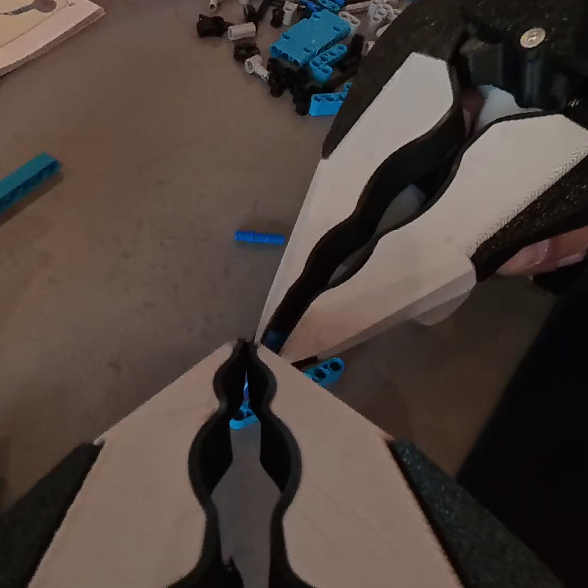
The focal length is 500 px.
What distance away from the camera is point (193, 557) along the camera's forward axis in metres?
0.065

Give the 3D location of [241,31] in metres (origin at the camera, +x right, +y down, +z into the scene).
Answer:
(-0.034, -0.150, 0.337)

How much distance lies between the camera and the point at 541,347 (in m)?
0.239

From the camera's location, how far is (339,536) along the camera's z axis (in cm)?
7.1

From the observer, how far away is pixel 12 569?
0.201 ft

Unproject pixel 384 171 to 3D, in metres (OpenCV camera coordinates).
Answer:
(0.026, -0.033, 0.163)

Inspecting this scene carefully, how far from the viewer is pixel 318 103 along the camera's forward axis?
1.015 ft

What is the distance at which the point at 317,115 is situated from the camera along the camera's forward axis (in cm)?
31.4

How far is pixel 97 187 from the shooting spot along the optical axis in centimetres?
25.3

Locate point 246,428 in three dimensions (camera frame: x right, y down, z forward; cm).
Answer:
(-2.0, 5.7, 19.5)

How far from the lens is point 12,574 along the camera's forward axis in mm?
61

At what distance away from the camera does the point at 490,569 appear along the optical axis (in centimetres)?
6.7
